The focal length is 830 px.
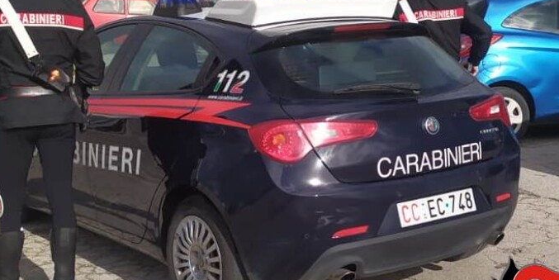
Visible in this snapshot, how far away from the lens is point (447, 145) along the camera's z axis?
12.6 ft

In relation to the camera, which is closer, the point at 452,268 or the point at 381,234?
the point at 381,234

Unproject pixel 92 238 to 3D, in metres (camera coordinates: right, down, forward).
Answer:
(-1.24, 0.66, 5.50)

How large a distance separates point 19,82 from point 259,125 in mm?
1166

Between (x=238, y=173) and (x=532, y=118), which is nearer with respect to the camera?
(x=238, y=173)

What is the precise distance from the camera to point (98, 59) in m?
3.99

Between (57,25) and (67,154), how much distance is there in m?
0.63

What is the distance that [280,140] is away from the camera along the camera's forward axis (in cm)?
351

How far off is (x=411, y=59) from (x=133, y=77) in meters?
1.52

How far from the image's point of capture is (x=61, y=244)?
4040mm

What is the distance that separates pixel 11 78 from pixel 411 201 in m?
1.91

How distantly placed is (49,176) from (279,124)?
48.1 inches

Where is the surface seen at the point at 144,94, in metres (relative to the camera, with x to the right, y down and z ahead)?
(-0.72, -0.24, 4.39)

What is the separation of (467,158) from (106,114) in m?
1.93

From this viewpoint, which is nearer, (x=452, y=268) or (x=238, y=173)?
(x=238, y=173)

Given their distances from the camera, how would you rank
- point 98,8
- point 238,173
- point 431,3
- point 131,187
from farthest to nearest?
1. point 98,8
2. point 431,3
3. point 131,187
4. point 238,173

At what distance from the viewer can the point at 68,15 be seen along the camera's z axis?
3862mm

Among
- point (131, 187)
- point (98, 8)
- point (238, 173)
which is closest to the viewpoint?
point (238, 173)

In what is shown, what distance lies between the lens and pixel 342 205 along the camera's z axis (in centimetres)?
351

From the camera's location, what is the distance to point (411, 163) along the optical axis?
3703mm

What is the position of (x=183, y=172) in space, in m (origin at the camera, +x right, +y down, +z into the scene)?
(-0.45, 0.15, 3.85)

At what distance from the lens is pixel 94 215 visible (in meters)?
4.66

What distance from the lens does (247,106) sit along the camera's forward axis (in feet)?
12.1
